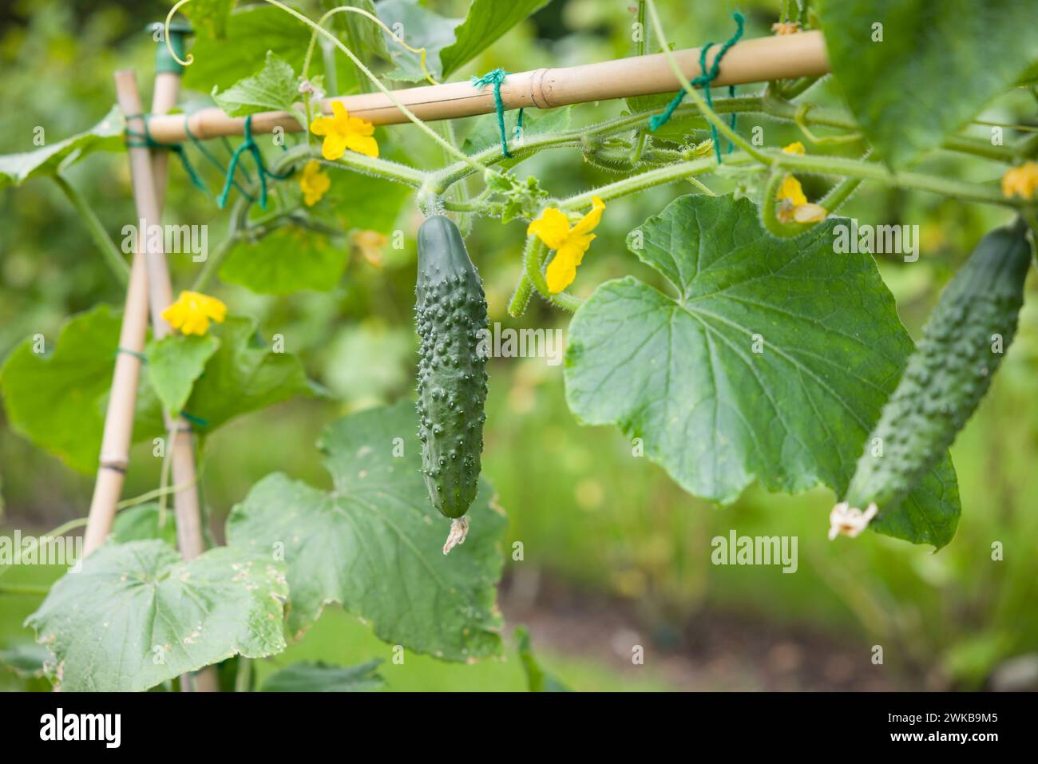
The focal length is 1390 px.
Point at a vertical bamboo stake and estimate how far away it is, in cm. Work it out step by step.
Position in the image: (158, 170)
Edge pixels: (173, 25), (200, 690)
Size in the image = sqrt((200 - 173)^2 + (690 - 25)^2) = 666 px
Physical size: about 35.8 cm
Distance = focal length * physical size / size in the image = 1390 * 35.8 / 666 = 74.7 cm
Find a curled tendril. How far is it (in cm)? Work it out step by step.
Position in the image: (387, 31)
Edge pixels: (322, 16), (439, 83)
Size in the image = sqrt((439 - 322)^2 + (83 - 16)^2) = 135 px
Physical size: about 6.0 cm
Distance = focal length * physical size / size in the image = 1390 * 6.0 / 135 = 61.8 cm
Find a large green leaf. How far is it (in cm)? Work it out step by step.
Position in the image: (737, 385)
Edge pixels: (606, 283), (955, 481)
Size in the image = sqrt((955 - 606)^2 + (481 - 283)^2) = 401 px
Physical size: about 15.8 cm
Distance = focal length * physical size / size in the image = 1390 * 15.8 / 401 = 54.8 cm
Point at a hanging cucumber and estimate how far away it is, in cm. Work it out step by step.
Position in the image: (449, 370)
Edge pixels: (443, 218), (453, 545)
Size in the image = sqrt((453 - 443)^2 + (545 - 218)^2) = 327 px
Physical size: about 12.9 cm
Distance = focal length * physical size / size in the image = 1390 * 12.9 / 327 = 54.8 cm
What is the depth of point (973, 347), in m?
0.472
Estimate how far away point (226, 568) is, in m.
0.636
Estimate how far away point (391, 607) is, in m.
0.675
